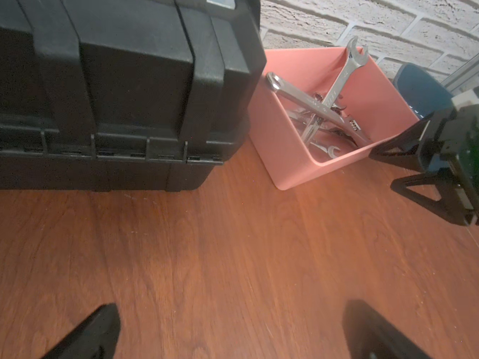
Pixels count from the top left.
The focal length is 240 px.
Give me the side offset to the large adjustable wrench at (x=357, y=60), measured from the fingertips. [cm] Right: 19.8 cm.
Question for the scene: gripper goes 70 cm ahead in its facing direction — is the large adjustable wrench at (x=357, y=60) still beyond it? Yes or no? No.
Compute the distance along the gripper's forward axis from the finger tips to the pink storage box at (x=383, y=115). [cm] About 34.0 cm.
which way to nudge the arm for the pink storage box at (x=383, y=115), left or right Right.
